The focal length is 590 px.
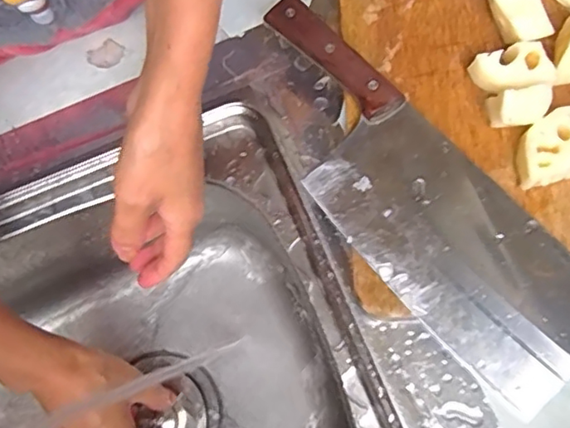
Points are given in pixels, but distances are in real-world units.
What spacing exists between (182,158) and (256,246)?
0.744 ft

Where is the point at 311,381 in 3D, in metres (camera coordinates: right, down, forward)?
(0.025, 0.146, 0.548)

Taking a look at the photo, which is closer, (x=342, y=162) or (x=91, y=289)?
(x=342, y=162)

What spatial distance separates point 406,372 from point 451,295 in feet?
0.20

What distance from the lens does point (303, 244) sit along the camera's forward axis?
42.9 cm

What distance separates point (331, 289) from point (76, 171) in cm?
21.1

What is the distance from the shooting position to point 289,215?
438 mm

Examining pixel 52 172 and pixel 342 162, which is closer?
pixel 342 162

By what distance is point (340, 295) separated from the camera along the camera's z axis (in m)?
0.40

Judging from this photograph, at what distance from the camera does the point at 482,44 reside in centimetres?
41.1

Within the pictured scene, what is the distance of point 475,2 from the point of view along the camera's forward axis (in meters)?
0.42

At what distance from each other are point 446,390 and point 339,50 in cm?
23.0

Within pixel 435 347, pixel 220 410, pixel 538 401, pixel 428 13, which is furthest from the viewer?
pixel 220 410

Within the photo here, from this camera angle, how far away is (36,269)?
533 mm

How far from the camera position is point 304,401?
548mm

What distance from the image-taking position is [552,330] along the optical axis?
13.75 inches

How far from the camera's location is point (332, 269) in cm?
40.7

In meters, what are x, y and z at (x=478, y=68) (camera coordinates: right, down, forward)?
(0.133, -0.100, 0.386)

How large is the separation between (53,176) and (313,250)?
20.4cm

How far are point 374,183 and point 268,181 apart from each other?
97 millimetres

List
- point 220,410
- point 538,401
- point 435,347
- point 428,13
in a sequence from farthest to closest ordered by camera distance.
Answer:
point 220,410 → point 428,13 → point 435,347 → point 538,401

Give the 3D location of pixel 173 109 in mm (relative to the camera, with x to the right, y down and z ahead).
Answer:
(-65, -62, 344)

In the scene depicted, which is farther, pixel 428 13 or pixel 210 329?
pixel 210 329
